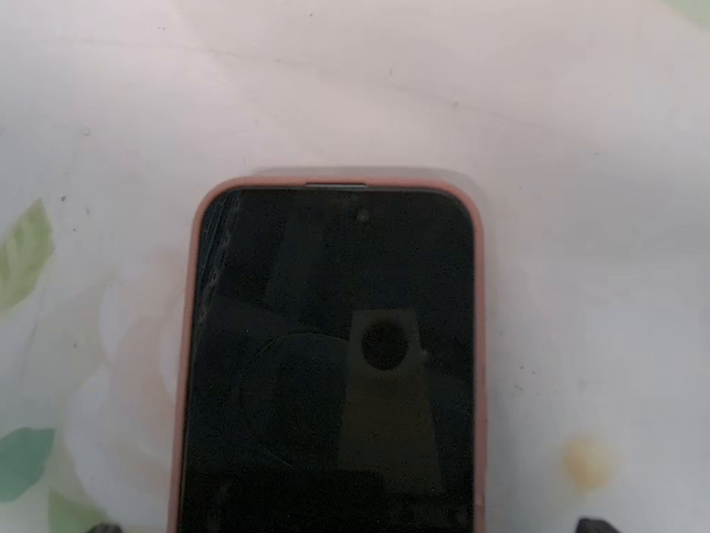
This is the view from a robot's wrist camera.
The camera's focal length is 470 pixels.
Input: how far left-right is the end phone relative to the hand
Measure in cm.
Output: Left 0.4 centimetres
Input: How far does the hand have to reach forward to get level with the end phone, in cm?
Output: ~2.8 centimetres
